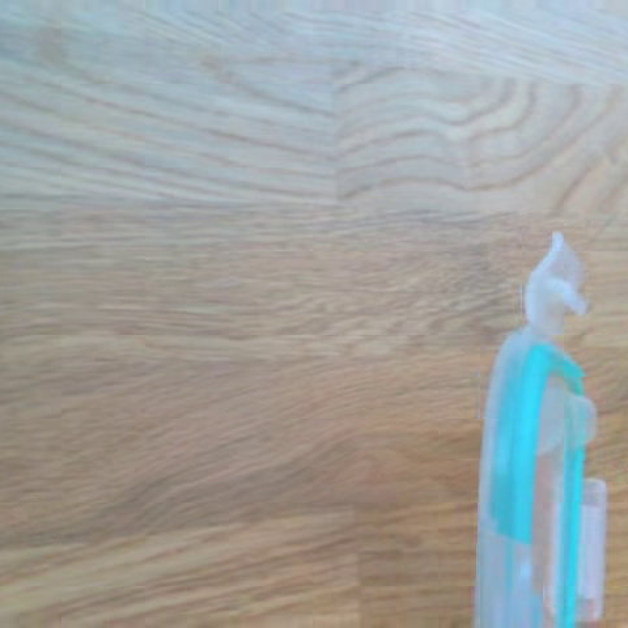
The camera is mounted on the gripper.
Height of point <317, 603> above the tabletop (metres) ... 0.000
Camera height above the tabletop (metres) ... 0.238
